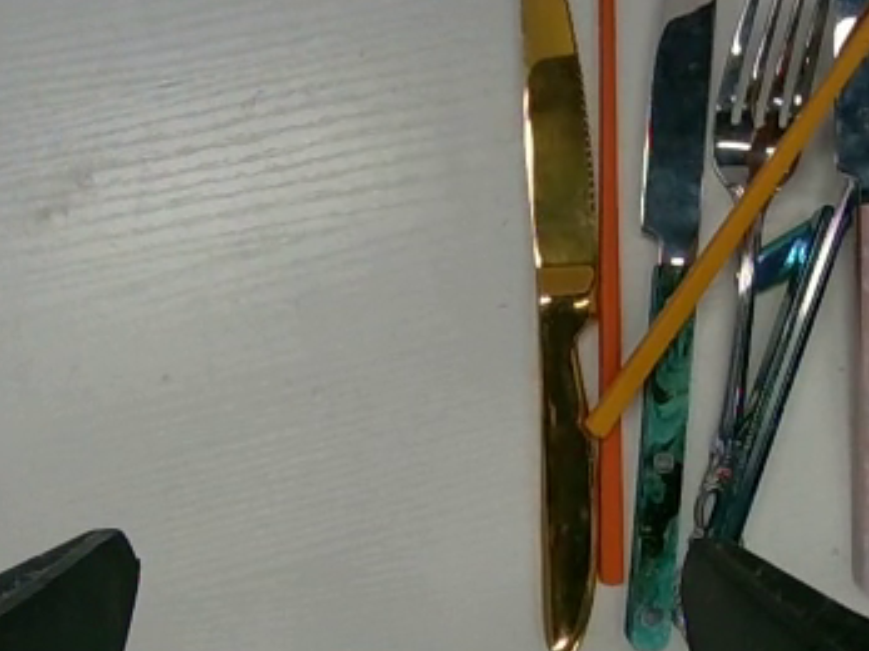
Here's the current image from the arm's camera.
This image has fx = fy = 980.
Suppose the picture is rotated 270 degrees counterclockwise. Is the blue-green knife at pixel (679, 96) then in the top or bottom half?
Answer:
bottom
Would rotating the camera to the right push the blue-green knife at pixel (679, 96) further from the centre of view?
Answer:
no
